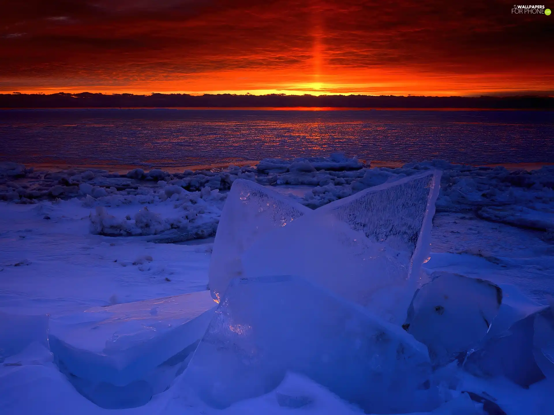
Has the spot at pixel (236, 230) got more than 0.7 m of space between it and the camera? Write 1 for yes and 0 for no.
1
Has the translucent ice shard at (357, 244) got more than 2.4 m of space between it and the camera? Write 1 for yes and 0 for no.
0
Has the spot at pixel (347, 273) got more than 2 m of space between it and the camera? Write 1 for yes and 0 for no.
0
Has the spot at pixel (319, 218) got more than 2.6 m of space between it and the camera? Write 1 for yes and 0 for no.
0
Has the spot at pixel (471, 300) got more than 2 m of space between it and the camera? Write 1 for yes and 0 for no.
0
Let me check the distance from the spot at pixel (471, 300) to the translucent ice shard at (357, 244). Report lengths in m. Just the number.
0.40
